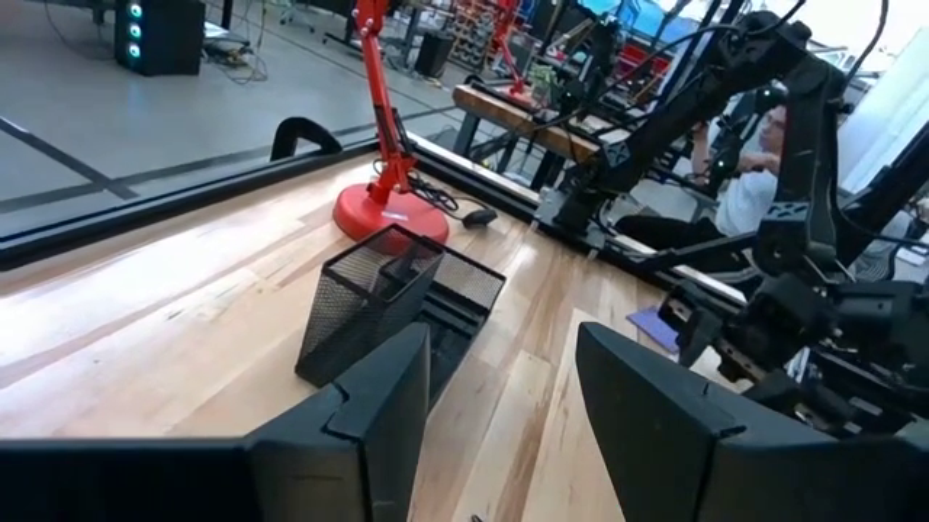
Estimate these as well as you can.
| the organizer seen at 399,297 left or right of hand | left |
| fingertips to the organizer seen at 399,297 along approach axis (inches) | 8 |
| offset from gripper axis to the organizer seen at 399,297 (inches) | left 2, down 3 |
